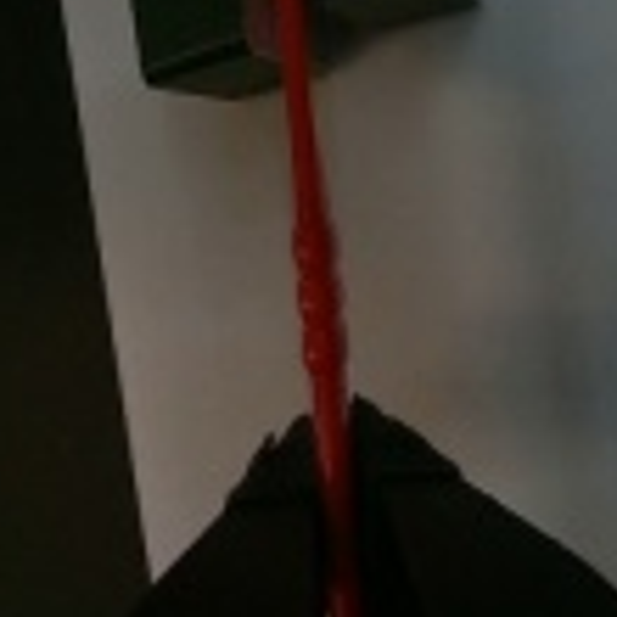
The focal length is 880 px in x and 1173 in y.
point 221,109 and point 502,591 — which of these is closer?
point 502,591

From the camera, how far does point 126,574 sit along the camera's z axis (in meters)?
0.210

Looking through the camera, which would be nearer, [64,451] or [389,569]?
[389,569]

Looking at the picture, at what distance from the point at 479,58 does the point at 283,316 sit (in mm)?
56

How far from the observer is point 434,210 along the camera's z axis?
17.3 cm

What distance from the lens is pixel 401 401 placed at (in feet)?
0.588

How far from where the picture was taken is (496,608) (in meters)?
0.084

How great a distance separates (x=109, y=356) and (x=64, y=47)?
5.3 centimetres

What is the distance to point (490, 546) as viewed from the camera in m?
0.095

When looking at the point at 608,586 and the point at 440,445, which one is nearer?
the point at 608,586

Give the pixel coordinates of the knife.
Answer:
(294, 109)

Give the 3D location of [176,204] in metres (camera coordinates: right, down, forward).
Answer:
(-0.029, -0.017, 0.192)

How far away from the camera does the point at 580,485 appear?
16.8 centimetres

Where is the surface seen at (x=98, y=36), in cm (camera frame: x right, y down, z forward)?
(-4.6, -4.4, 19.4)

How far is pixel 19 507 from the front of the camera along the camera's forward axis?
0.220 meters

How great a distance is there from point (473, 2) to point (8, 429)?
13.6cm

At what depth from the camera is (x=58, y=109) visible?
200 millimetres
